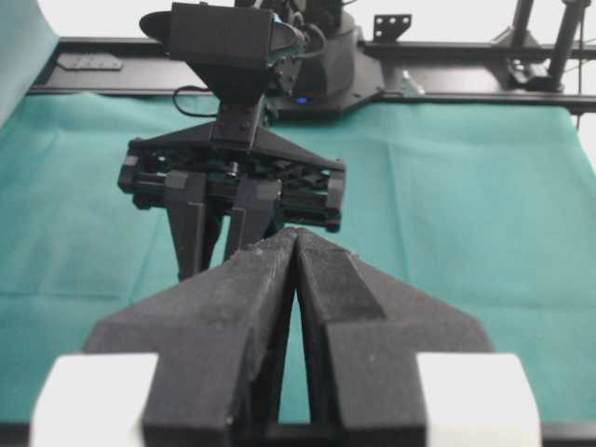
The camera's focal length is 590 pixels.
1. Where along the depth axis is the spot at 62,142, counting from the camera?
It's roughly 686 mm from the lens.
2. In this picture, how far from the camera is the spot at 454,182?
636 mm, roughly.
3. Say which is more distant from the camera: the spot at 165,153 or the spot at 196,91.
The spot at 196,91 is farther.
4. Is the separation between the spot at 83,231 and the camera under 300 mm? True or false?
False.
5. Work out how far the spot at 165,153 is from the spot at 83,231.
It's about 267 mm.
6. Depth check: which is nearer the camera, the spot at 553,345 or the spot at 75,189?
The spot at 553,345 sits closer.
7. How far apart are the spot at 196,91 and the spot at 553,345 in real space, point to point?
About 528 mm, straight-line.
